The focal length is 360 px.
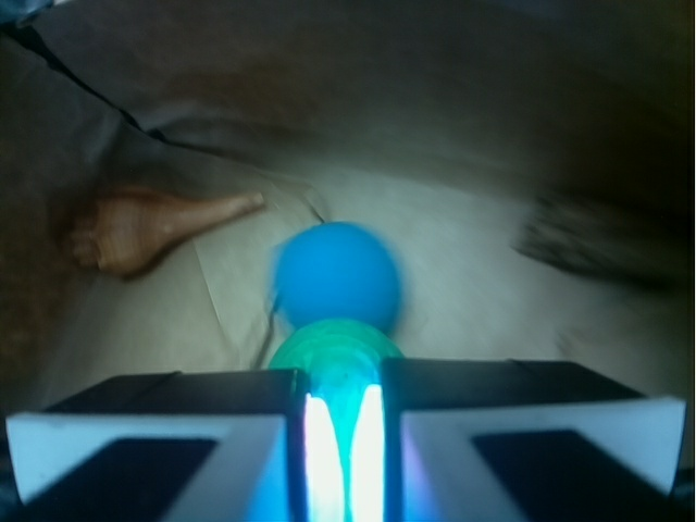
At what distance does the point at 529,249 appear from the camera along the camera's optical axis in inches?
5.03

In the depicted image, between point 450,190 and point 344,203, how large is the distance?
42mm

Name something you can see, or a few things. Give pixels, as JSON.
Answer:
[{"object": "blue ball", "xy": [335, 276]}, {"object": "green ball", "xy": [335, 351]}]

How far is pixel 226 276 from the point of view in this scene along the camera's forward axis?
0.15 meters

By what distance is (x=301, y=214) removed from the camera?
0.490ft

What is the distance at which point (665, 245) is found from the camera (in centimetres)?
11.7

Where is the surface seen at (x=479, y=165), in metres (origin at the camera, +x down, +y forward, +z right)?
(-0.037, 0.130, 0.054)

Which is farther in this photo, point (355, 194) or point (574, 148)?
point (355, 194)

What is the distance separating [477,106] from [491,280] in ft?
0.20

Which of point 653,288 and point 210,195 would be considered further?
point 210,195

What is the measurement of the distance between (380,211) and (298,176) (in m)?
0.04

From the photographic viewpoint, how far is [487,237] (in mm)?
132

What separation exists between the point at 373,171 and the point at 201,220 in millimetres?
76

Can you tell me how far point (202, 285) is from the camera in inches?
5.90

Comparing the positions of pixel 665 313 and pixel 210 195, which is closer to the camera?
pixel 665 313

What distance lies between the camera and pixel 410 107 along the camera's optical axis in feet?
0.40

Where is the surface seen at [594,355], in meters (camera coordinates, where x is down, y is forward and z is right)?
(0.030, 0.116, 0.089)

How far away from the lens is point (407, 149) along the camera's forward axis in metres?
0.14
